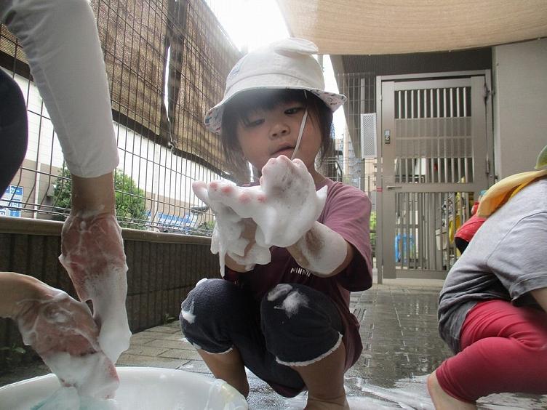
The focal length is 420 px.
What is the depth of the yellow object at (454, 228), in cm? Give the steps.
Endpoints: (460, 217), (449, 242)
True size ≈ 31.2 cm
Apparent size = sqrt((460 - 449)^2 + (242 - 217)^2) = 27 px
Distance from the camera = focal length * true size / apparent size = 420 * 31.2 / 27 = 485.3 cm
